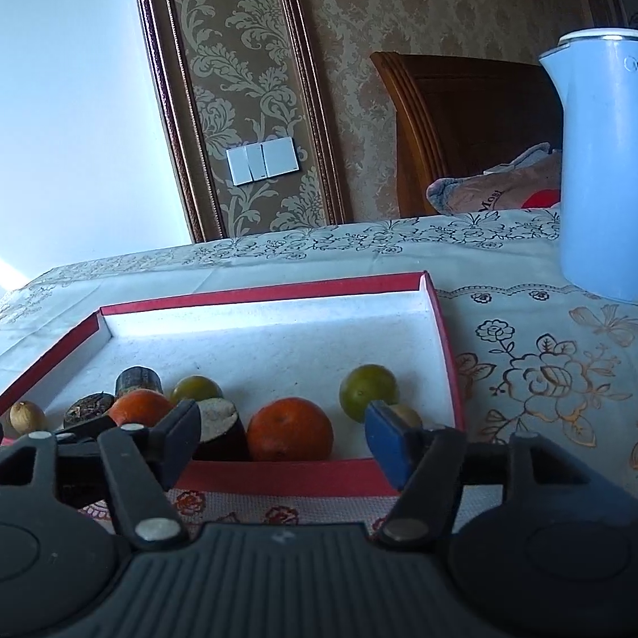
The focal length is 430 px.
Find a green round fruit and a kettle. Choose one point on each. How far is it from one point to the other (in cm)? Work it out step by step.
Green round fruit: at (368, 384), depth ≈ 21.8 cm
Kettle: at (634, 210), depth ≈ 25.0 cm
Offset in the image plane ≈ 27.1 cm
Depth offset = 25.0 − 21.8 = 3.2 cm
Straight-line distance = √(offset in the image plane² + depth offset²) = √(27.1² + 3.2²) = 27.3 cm
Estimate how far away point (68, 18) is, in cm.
73.8
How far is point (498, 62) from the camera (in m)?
1.265
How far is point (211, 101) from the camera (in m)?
0.897
